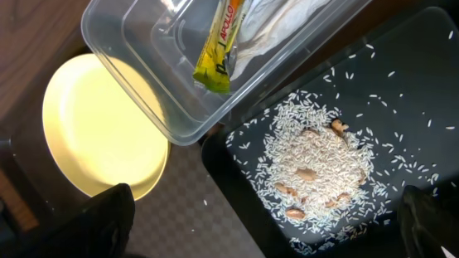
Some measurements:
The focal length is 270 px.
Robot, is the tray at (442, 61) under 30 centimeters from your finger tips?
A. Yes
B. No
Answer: A
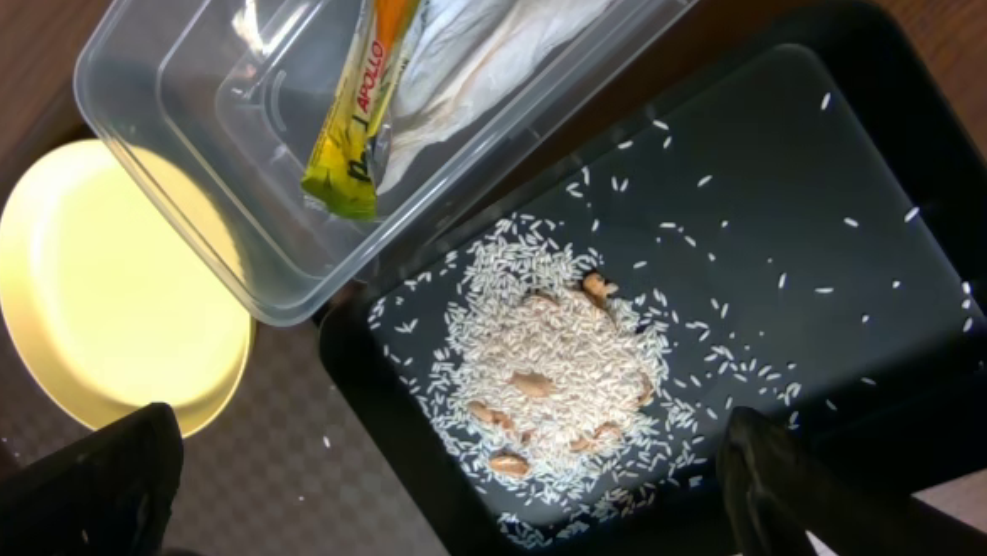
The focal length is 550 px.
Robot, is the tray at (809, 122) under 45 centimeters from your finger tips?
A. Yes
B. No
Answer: A
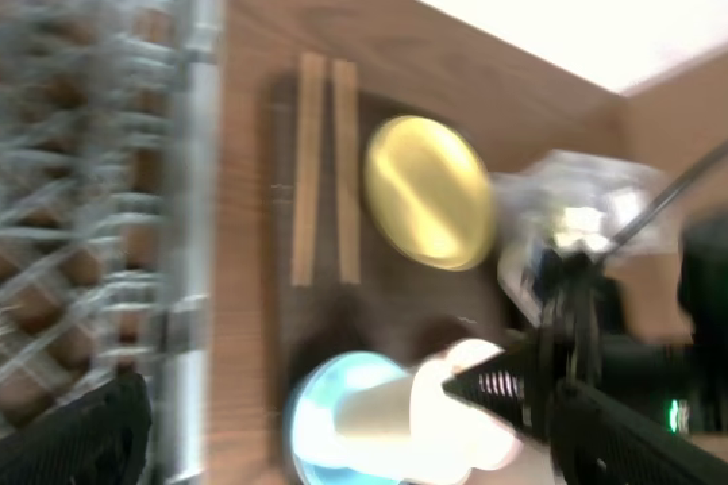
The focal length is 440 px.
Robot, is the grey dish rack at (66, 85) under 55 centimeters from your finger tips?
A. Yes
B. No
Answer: A
